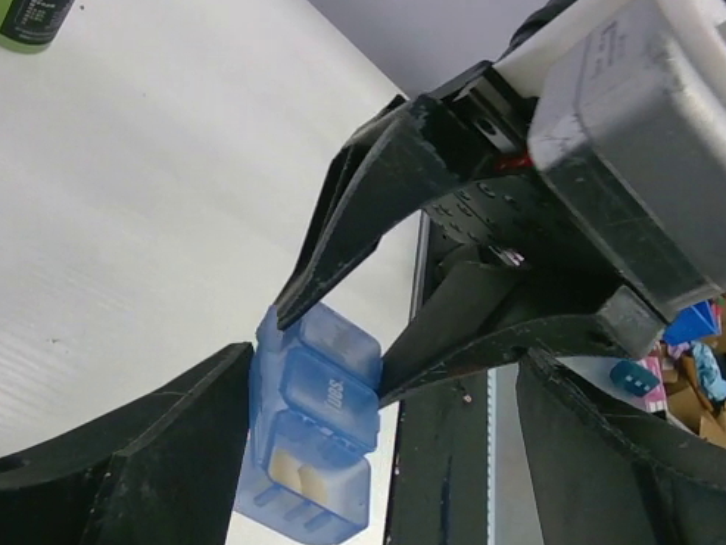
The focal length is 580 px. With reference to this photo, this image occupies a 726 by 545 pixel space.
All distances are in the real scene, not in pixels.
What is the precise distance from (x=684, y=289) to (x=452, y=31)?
0.717 m

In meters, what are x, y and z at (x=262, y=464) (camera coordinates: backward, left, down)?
(-0.164, 0.029, 0.055)

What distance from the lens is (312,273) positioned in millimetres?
186

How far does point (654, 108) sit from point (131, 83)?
17.38 inches

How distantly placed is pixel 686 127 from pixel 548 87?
0.028 metres

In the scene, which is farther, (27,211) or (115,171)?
(115,171)

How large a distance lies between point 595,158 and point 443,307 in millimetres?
139

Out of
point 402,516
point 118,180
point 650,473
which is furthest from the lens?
point 402,516

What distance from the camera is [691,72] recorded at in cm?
7.5

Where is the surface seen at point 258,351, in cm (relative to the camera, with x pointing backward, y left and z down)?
(-20.0, 3.6, 2.7)

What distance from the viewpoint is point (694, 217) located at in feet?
0.273

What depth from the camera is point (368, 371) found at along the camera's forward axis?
0.214 meters

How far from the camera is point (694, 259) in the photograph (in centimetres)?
8.8

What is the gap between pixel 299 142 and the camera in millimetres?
554

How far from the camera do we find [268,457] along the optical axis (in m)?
0.166

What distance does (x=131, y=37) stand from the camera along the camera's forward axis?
0.460m

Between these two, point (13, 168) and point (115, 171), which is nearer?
point (13, 168)

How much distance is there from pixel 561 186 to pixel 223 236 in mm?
381

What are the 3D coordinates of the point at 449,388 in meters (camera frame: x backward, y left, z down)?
(-0.553, -0.084, 0.112)

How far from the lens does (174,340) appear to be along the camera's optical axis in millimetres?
378

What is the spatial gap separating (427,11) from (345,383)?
63.9 cm

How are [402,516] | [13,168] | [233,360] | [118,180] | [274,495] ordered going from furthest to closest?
[402,516]
[118,180]
[13,168]
[274,495]
[233,360]

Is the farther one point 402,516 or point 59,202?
point 402,516
